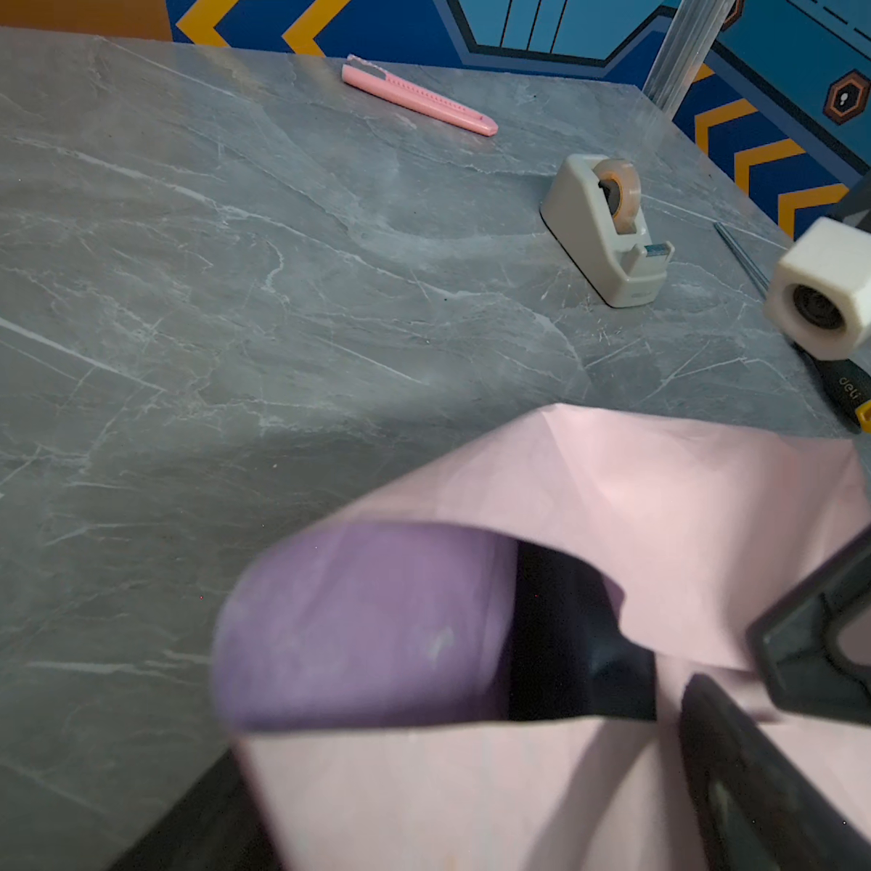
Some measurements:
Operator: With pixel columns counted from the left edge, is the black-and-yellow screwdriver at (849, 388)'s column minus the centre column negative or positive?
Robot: Positive
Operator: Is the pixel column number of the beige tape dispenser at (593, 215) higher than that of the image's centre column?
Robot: Yes
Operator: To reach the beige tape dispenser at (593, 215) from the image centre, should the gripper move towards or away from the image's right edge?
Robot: Towards
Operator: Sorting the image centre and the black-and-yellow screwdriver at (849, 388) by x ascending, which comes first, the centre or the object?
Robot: The centre
